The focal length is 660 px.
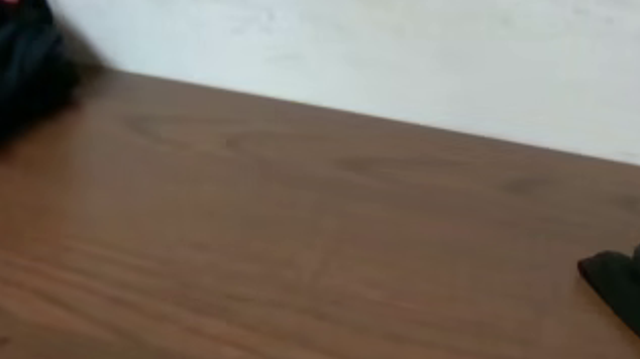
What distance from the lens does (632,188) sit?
1.760 ft

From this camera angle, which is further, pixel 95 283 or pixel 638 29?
pixel 638 29

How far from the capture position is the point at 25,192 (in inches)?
19.20

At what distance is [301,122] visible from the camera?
621 millimetres

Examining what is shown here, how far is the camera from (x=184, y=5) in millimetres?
655

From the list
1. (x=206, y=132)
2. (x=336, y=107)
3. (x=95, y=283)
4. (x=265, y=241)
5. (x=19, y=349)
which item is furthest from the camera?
(x=336, y=107)

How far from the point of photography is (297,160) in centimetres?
55.0

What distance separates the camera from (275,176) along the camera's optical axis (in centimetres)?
52.4

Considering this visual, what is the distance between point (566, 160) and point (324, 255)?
27.4cm

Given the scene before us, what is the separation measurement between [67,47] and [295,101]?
0.247m

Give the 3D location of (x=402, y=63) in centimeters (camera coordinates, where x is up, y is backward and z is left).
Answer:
(10.8, -61.1, -7.9)

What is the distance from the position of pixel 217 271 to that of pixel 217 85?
0.311 m

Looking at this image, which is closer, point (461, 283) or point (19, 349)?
point (19, 349)

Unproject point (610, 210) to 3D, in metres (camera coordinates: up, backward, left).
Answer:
(-0.025, -0.502, -0.236)

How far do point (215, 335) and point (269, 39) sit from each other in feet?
1.166

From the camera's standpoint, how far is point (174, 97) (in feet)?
2.136

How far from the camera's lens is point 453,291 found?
40.2 cm

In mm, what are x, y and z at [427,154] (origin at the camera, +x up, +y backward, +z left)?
(22, -575, -96)

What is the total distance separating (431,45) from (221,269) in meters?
0.301

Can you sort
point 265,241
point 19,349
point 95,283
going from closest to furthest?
point 19,349 → point 95,283 → point 265,241

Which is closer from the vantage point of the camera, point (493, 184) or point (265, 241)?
point (265, 241)

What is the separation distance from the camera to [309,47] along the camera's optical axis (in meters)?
0.633

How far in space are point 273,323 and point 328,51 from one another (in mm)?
328
